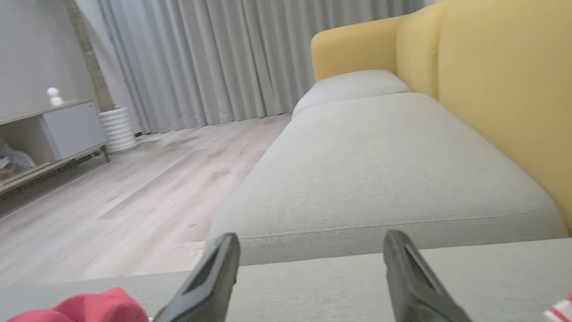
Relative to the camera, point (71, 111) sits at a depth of 105 inches.
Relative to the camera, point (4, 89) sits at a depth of 101 inches.
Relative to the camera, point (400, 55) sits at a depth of 91 inches.
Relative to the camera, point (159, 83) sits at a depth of 151 inches.
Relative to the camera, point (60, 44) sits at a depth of 124 inches.
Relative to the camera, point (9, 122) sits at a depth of 88 inches.
